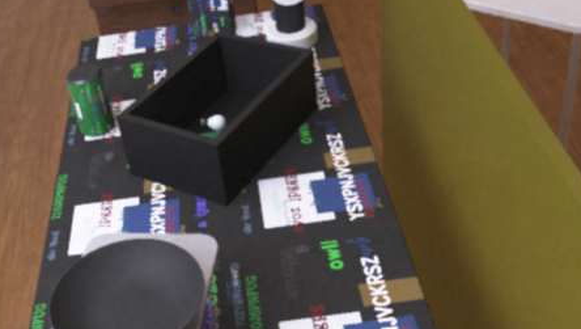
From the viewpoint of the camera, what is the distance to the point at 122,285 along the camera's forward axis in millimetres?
988

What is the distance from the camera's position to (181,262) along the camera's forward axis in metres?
0.980

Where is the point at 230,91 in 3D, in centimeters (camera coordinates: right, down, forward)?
(-11.4, -14.0, 153.2)

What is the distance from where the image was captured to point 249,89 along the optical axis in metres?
1.508

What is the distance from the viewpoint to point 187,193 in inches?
51.25

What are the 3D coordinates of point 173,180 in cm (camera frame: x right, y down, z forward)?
(-19.1, 2.6, 130.1)

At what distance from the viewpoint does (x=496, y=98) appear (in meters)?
1.098

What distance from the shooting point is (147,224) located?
124.9 centimetres

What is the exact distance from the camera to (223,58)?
1493 mm

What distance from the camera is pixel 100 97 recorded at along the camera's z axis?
141.0 centimetres
